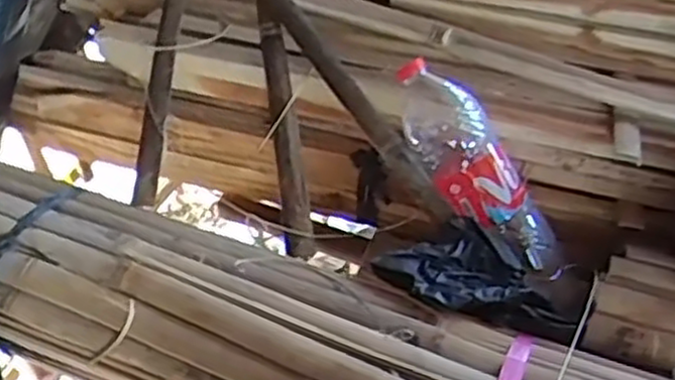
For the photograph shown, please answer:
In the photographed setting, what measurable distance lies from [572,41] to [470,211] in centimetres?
28.3

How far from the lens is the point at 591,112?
34.80 inches

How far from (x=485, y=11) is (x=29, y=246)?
596mm

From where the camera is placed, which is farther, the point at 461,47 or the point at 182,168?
the point at 182,168

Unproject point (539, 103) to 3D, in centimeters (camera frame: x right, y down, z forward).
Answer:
(23.3, -10.0, 89.2)

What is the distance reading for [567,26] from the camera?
0.943 meters

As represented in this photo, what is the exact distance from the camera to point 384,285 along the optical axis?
75.1cm

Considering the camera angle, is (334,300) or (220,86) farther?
(220,86)

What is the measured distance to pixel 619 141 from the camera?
0.842m

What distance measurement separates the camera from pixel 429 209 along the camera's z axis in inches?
32.82

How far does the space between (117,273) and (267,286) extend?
0.149 m

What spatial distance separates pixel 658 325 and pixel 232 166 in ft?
1.747

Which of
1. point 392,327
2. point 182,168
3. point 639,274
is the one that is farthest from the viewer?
point 182,168

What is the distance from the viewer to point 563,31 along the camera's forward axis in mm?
946

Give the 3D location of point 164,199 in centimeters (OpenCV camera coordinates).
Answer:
(-39.6, 2.1, 176.8)

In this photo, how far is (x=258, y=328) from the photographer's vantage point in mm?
709

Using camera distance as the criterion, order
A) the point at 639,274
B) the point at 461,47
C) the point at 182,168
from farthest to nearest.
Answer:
the point at 182,168, the point at 461,47, the point at 639,274

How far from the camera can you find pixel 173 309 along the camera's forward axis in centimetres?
73.2

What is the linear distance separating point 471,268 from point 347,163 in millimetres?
233

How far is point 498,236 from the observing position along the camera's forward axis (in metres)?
0.820

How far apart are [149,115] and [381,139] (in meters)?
0.265

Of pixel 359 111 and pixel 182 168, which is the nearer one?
pixel 359 111

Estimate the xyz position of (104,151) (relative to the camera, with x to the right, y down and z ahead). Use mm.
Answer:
(-313, -52, 1036)
